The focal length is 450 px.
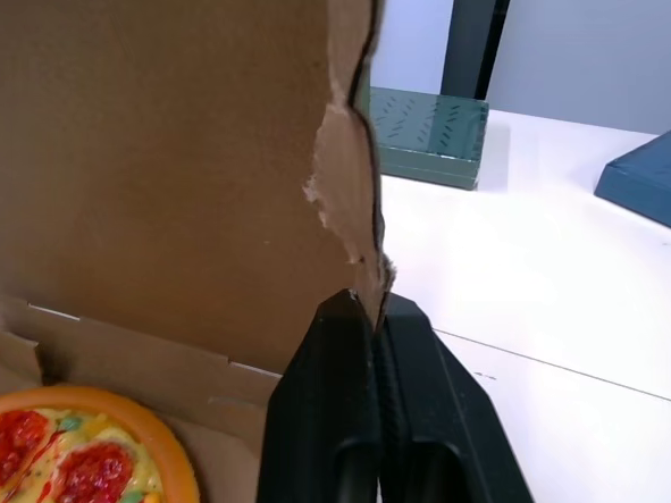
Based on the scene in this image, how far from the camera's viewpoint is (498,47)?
0.71 meters

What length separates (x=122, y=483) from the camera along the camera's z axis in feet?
0.58

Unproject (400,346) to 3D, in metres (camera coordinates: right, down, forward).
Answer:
(0.010, 0.015, 0.070)

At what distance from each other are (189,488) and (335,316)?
14.6 centimetres

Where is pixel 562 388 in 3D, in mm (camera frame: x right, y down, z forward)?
(130, 79, 255)

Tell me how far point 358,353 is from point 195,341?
0.453ft

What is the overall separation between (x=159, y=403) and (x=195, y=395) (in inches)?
1.15

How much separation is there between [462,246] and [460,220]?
3.5 centimetres

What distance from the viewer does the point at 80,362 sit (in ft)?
0.75

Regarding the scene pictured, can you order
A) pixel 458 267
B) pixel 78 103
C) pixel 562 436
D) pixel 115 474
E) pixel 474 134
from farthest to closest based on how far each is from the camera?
pixel 474 134
pixel 458 267
pixel 562 436
pixel 115 474
pixel 78 103

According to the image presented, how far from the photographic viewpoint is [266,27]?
0.08 metres

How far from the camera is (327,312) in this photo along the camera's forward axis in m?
0.08

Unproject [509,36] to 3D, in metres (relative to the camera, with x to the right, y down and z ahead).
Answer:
(0.270, -0.335, 0.700)

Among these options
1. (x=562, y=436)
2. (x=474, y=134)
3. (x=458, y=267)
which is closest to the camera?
(x=562, y=436)

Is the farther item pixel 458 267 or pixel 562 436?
pixel 458 267

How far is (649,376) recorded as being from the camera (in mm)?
257

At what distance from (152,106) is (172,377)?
14.3 cm

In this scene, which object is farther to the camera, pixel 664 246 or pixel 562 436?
pixel 664 246

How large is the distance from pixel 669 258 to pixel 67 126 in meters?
0.40

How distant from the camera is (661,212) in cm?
36.0

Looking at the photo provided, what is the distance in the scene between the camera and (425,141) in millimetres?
424

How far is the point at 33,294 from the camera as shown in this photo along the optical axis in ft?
0.70

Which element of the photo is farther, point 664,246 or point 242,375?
point 664,246
